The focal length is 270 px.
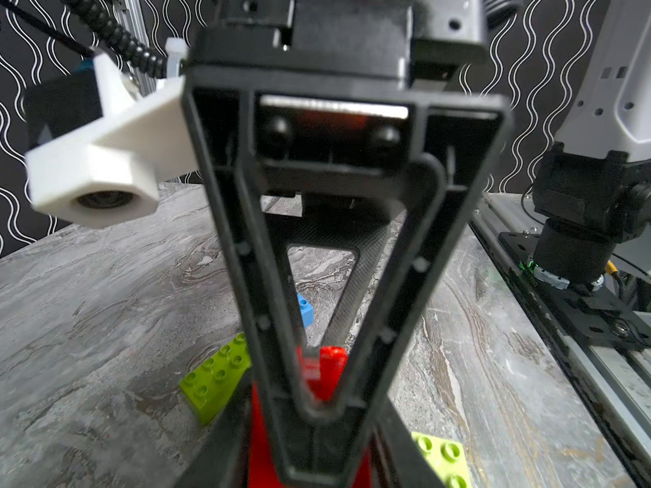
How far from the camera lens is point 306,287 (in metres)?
0.35

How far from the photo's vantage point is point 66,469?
0.18 meters

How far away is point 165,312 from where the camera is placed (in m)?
0.30

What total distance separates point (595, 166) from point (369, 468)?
1.117ft

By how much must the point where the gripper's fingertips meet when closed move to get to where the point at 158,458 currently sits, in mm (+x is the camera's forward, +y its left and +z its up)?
(91, 110, -92)

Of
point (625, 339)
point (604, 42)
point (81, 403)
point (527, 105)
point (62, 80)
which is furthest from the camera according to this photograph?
point (527, 105)

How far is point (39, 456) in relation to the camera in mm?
186

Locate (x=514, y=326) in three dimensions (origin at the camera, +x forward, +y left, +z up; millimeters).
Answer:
(301, -198, -81)

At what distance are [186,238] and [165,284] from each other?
11.6 centimetres

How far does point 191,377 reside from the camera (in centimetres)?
21.8

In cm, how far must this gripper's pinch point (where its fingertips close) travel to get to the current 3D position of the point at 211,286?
28.4

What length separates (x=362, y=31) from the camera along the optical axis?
53mm

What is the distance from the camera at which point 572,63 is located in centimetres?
49.0

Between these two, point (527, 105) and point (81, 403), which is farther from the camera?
point (527, 105)

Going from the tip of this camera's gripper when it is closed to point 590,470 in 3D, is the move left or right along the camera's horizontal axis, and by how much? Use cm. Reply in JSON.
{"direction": "right", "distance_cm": 17.8}

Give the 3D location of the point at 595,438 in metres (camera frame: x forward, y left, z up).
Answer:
(0.213, -0.193, -0.131)

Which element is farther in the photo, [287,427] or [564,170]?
[564,170]

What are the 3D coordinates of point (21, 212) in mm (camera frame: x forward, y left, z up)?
(413, 489, 48)

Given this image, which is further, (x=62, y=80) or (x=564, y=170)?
(x=564, y=170)

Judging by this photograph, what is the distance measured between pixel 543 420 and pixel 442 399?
72mm

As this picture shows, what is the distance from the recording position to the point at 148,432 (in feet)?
0.66

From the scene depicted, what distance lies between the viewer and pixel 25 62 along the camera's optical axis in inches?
15.94

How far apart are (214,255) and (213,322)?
0.14 meters

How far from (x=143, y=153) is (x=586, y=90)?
1.245 ft

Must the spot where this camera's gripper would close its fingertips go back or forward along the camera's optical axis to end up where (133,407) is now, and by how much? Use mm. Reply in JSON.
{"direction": "forward", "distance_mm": 119}

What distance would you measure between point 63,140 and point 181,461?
20.5 cm

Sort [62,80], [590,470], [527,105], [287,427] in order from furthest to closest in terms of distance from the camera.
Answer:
[527,105] → [590,470] → [62,80] → [287,427]
